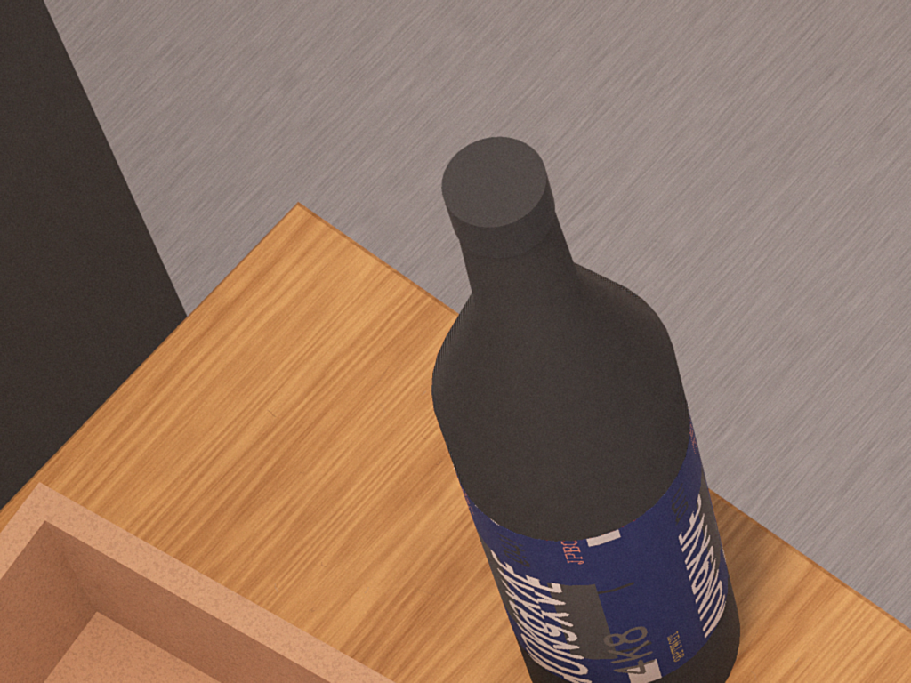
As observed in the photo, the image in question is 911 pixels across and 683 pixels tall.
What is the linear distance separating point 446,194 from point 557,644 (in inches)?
9.20

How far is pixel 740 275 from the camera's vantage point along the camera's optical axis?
8.294 feet

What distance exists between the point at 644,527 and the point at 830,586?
15.6cm

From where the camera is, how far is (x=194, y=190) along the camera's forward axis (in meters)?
2.631

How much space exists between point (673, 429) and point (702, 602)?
108 mm

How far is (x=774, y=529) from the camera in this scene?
243.4cm

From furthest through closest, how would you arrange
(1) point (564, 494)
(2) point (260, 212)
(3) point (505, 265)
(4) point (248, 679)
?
(2) point (260, 212)
(4) point (248, 679)
(1) point (564, 494)
(3) point (505, 265)

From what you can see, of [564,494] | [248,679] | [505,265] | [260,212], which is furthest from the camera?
[260,212]

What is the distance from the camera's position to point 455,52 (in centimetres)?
265.1

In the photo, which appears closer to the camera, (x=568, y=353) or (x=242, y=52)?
(x=568, y=353)

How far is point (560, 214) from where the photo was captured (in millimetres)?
2573

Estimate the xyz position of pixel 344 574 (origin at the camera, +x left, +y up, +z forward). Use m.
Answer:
(0.039, -0.083, 1.396)

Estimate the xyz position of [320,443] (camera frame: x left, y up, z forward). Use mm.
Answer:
(49, -37, 1424)

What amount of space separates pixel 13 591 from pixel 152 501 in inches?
3.72

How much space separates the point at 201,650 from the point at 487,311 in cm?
26.0

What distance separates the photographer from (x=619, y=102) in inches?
102.70

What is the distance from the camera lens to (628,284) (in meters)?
2.539

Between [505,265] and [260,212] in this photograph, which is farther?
[260,212]

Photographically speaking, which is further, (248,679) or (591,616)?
(248,679)

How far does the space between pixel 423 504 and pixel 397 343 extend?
0.068 meters

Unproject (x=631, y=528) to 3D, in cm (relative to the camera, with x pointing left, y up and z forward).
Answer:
(-5.5, -5.8, 122.1)

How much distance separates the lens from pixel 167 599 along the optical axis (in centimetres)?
132.9

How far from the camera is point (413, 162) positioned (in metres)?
2.613
